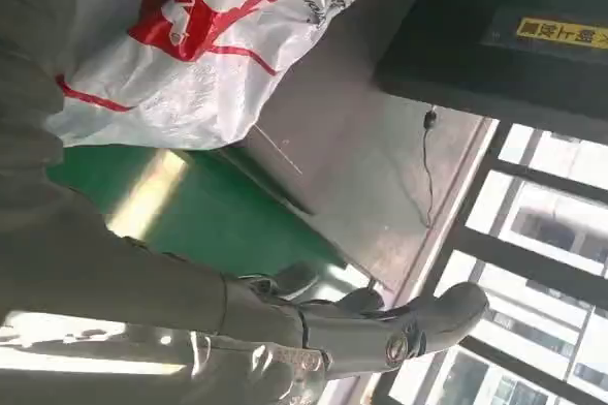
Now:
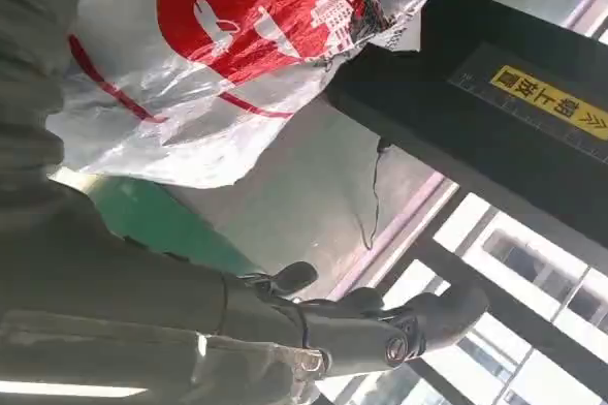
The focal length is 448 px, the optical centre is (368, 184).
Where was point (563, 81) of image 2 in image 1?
[575, 16]
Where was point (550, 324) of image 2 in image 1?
[604, 279]
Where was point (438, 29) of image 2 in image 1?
[457, 6]
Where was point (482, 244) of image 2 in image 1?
[511, 225]
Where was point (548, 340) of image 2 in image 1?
[607, 295]
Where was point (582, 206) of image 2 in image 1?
out of view
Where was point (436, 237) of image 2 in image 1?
[467, 224]
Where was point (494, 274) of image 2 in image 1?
[533, 247]
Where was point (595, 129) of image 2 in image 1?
out of view
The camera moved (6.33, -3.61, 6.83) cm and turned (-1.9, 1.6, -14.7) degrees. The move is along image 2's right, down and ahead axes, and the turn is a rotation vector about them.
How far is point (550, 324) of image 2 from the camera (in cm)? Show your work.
Match in image 1: (604, 279)
Lens distortion: small
Without the rotation = (604, 279) rotated by (1.9, -1.6, 14.7) degrees = (557, 316)
Disparity in y = 316 - 324 = -8 px, too small to triangulate
Depth by eye ≈ 276.5 cm
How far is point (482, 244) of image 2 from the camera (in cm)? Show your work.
Match in image 1: (511, 225)
Lens distortion: small
Without the rotation = (511, 225) rotated by (1.9, -1.6, 14.7) degrees = (484, 243)
Disparity in x = 484 - 482 = 2 px, too small to triangulate
Depth by eye ≈ 309.2 cm
